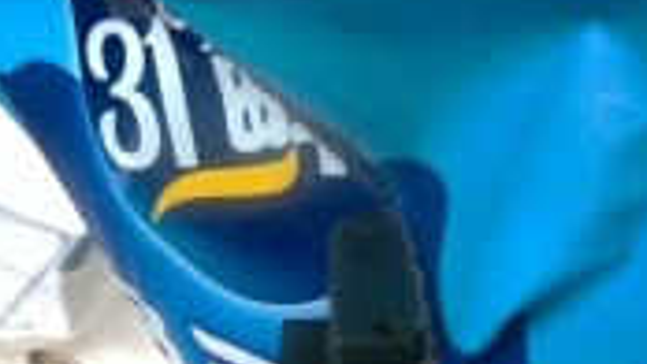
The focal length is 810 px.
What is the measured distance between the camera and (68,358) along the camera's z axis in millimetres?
286

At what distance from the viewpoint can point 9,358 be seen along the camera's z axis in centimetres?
27.2

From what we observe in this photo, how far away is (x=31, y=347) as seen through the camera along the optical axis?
0.898ft

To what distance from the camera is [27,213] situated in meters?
0.484

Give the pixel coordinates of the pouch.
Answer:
[433,57]

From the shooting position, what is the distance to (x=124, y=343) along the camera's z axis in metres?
0.285
